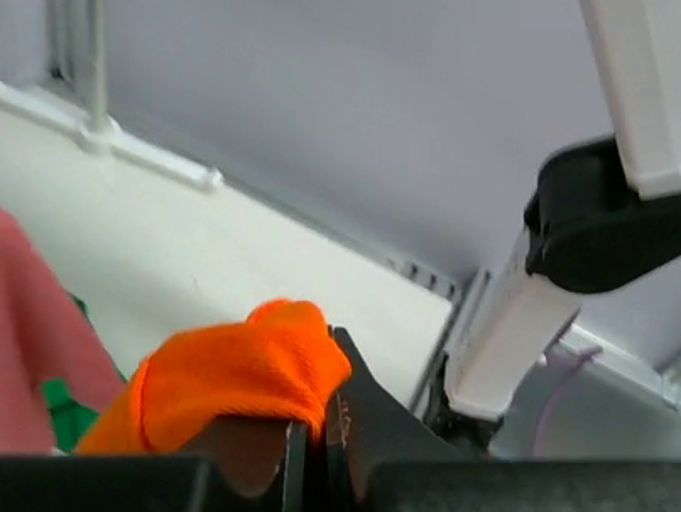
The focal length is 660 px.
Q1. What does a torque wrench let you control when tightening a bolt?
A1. How much torque is applied

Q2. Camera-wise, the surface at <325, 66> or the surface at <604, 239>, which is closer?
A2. the surface at <604, 239>

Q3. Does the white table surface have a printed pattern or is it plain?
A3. The white table surface looks plain, with no printed pattern.

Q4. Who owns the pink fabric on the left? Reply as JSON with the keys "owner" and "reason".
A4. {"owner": null, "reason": "I can't tell from a photo who owns the fabric."}

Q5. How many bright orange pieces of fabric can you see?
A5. I can see one bright orange piece of fabric.

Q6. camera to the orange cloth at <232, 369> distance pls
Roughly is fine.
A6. 4 inches

